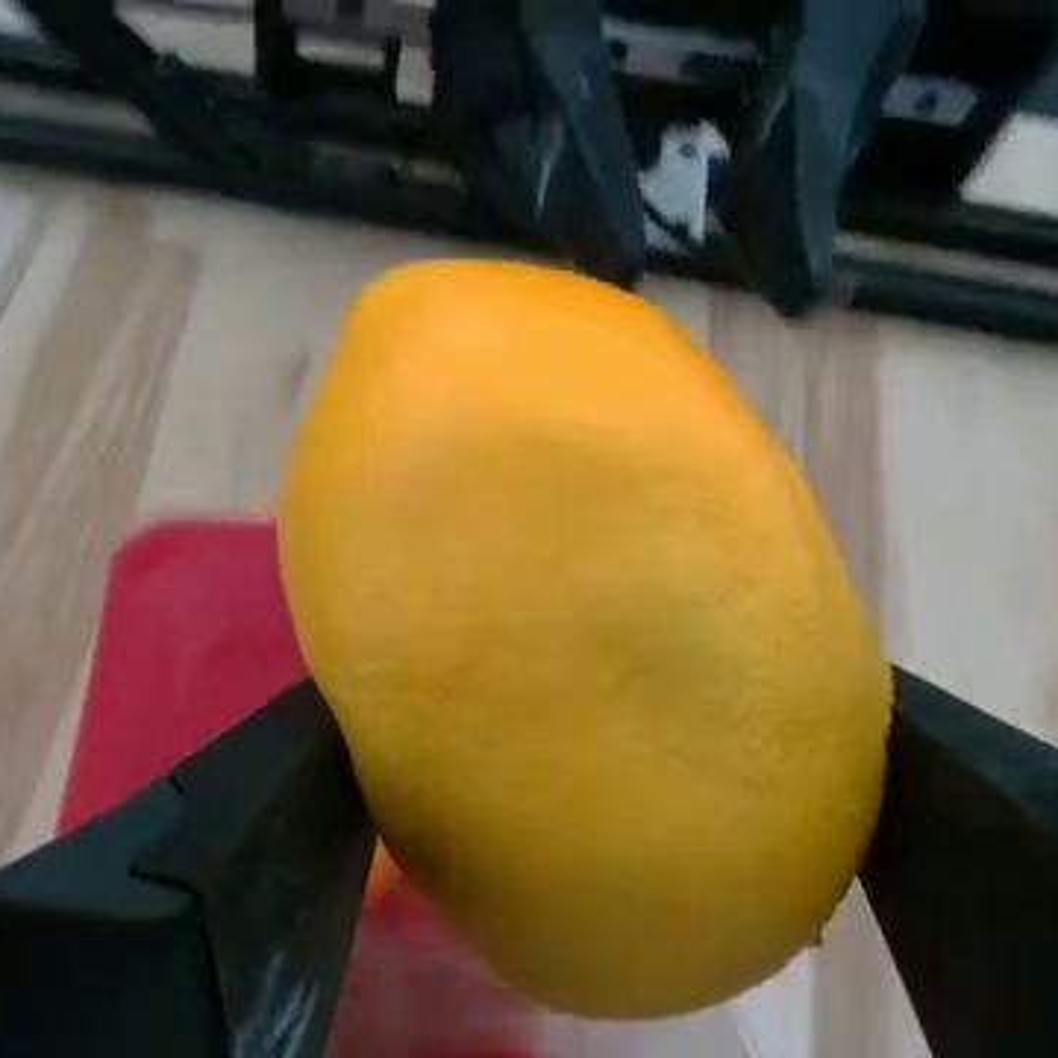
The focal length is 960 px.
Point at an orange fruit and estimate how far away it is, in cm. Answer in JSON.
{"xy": [580, 636], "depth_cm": 7.9}
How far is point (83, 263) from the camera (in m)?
0.417
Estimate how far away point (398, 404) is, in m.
0.084
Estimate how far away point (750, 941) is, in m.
0.081
